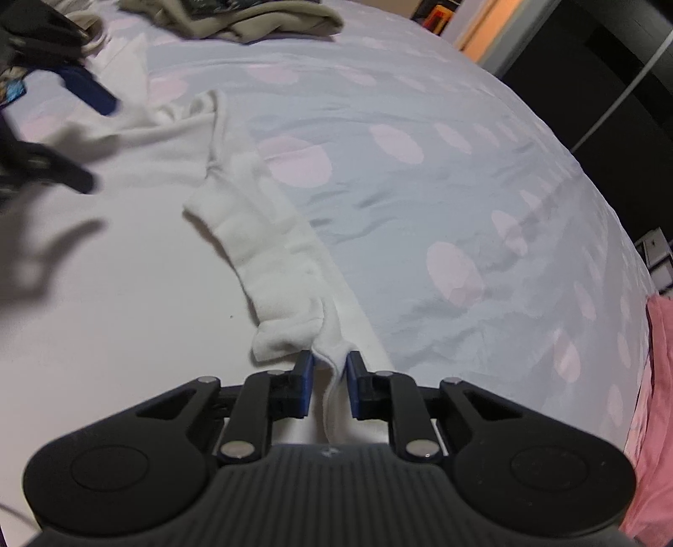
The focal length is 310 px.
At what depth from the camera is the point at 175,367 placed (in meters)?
0.15

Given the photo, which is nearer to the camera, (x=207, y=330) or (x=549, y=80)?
(x=207, y=330)

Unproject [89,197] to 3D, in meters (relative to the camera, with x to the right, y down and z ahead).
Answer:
(-0.175, -0.061, 0.172)

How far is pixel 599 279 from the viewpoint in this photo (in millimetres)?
424

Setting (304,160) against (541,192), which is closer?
(304,160)

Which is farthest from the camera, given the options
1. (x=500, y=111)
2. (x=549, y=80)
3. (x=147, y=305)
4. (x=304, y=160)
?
(x=549, y=80)

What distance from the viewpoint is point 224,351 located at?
16.8 cm

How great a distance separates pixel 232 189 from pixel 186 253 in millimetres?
56

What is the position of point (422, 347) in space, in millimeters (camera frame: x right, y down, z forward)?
(66, 47, 218)

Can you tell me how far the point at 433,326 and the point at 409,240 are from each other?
0.08m

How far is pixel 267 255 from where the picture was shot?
19.9 cm

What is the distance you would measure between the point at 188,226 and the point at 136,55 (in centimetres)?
29.2

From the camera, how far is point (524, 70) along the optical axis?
1.42 metres

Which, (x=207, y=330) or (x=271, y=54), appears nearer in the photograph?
(x=207, y=330)

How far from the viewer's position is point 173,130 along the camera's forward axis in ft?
0.72

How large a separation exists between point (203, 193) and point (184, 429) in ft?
0.60

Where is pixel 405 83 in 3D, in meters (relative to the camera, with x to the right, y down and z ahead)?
(0.132, -0.352, 0.466)

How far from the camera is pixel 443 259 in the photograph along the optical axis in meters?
0.27

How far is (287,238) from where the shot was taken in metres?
0.21

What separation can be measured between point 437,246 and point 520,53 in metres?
2.18

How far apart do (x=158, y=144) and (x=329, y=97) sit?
0.726 feet

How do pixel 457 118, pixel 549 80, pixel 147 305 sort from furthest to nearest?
1. pixel 549 80
2. pixel 457 118
3. pixel 147 305

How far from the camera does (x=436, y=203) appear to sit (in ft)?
1.01
